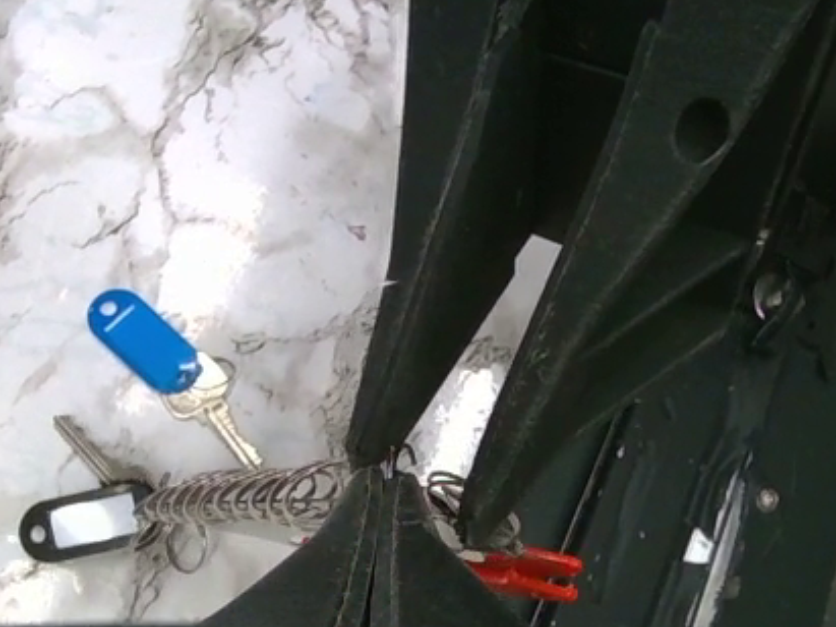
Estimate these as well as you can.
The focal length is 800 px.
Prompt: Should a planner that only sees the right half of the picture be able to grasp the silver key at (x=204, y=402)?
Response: no

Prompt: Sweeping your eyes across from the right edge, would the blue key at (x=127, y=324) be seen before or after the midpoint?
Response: after

